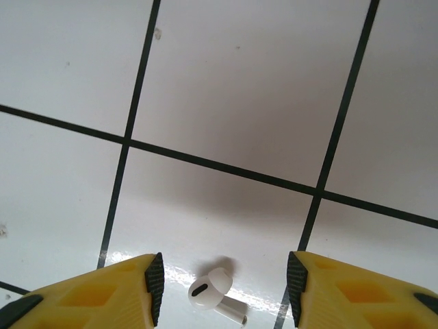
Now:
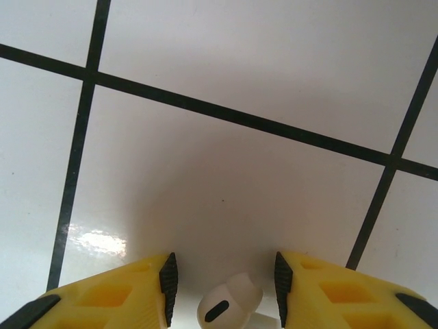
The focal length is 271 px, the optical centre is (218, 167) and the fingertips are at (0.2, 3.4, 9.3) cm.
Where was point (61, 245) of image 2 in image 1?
[103, 257]
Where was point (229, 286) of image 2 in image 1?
[210, 275]
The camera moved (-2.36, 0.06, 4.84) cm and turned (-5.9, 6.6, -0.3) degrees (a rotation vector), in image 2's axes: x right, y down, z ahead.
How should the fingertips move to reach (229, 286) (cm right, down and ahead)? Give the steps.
In image 1: (210, 275)
Lens distortion: small
With the camera's turn undone = (210, 275) rotated by (5.9, -6.6, 0.3) degrees = (179, 245)
Disparity in x = 179 - 229 = -50 px
Pixels from centre = 179 - 218 = -39 px
Depth = (focal length · move right - pixels from centre · move ahead) / disparity = (271 · (-2.36) - (-39) · 4.84) / (-50) = (-639.56 - (-188.76)) / (-50) = -450.8 / (-50) = 9.0 cm
Right of the camera = (x - centre x) · depth / focal length = (229 - 218) · 9.0 / 271 = 0.4 cm
Down from the camera = (y - centre y) · depth / focal length = (286 - 167) · 9.0 / 271 = 4.0 cm
Offset = (right, down, depth) - fingertips = (0.4, 4.0, 9.0) - (0.2, 3.4, 9.3) = (0.2, 0.6, -0.3) cm
Between the fingers? yes
